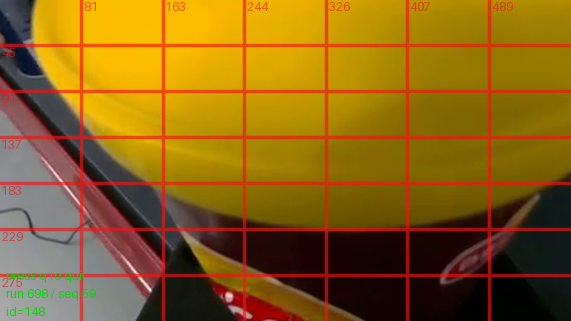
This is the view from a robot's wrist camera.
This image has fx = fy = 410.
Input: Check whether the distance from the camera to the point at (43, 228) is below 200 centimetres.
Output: Yes.
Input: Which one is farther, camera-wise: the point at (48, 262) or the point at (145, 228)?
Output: The point at (48, 262).
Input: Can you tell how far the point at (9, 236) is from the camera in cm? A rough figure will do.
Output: 134 centimetres.
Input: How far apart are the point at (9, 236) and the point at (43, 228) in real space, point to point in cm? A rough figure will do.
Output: 12 centimetres.
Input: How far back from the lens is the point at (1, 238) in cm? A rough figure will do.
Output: 134 centimetres.
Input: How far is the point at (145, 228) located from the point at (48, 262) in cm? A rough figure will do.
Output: 117 centimetres.
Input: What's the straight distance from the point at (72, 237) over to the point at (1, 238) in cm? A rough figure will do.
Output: 25 centimetres.
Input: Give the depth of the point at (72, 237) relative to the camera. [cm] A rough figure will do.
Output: 130 centimetres.
